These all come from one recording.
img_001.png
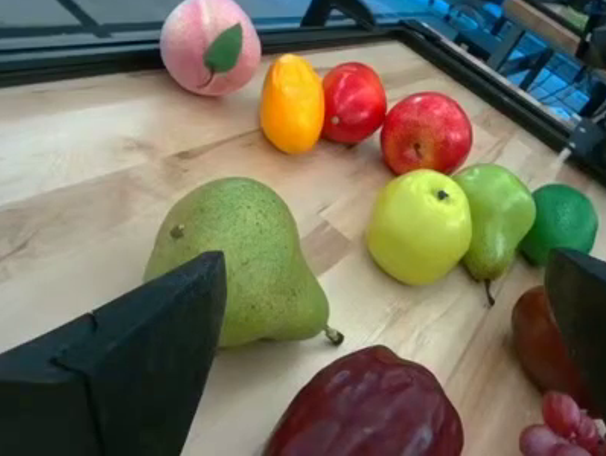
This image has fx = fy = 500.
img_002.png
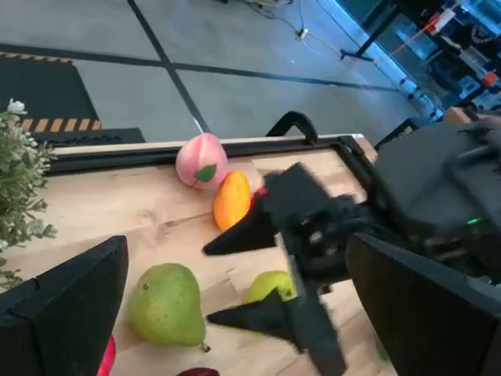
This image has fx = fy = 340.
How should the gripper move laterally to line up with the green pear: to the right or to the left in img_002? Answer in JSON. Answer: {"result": "left"}
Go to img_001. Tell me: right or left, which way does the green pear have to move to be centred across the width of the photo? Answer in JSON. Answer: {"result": "left"}
